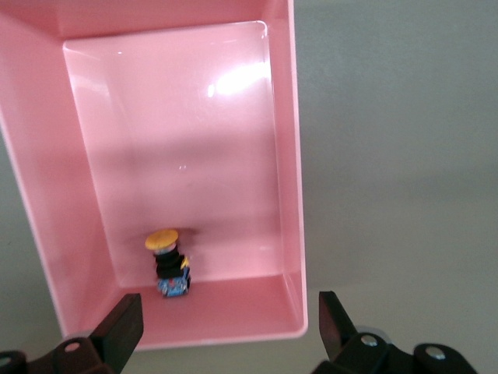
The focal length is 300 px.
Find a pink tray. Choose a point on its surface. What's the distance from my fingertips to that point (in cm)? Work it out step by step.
Where the fingertips would meet: at (230, 298), depth ~ 16.4 cm
Pink tray: at (292, 195), depth ~ 28.9 cm
Ahead = object depth - fingertip depth = 28.9 - 16.4 = 12.5 cm
Right of the fingertips ~ 5.0 cm
Down from the fingertips ~ -5.2 cm
Distance = sqrt(ahead**2 + right**2 + down**2) = sqrt(12.5**2 + 5.0**2 + (-5.2)**2) = 14.4 cm
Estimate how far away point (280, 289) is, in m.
0.364
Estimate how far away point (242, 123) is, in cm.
33.9
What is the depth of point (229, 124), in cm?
33.9
